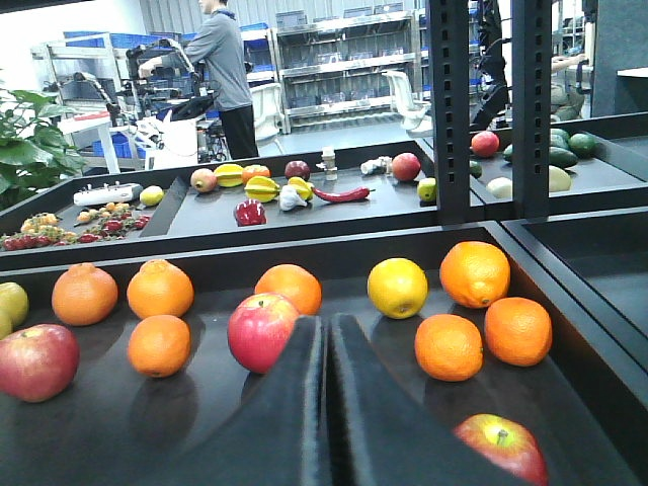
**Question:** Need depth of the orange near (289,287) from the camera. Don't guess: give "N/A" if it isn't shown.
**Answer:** 68.4 centimeters

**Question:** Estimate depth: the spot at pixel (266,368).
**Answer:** 59.8 centimeters

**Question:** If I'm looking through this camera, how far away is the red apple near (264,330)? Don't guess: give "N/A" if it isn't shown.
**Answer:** 58.4 centimeters

